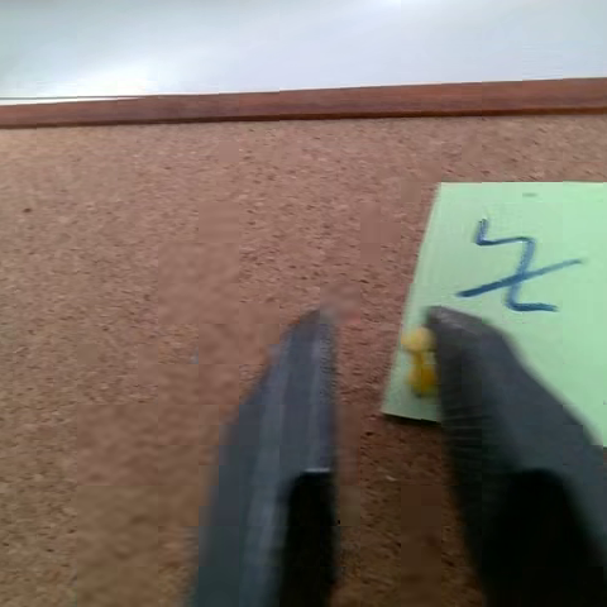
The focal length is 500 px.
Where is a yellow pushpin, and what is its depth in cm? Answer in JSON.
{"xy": [419, 342], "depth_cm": 10.2}
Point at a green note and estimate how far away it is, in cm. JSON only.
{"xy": [574, 315], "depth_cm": 11.1}
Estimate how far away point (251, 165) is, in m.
0.175
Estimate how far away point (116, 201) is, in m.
0.177
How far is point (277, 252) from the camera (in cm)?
14.3
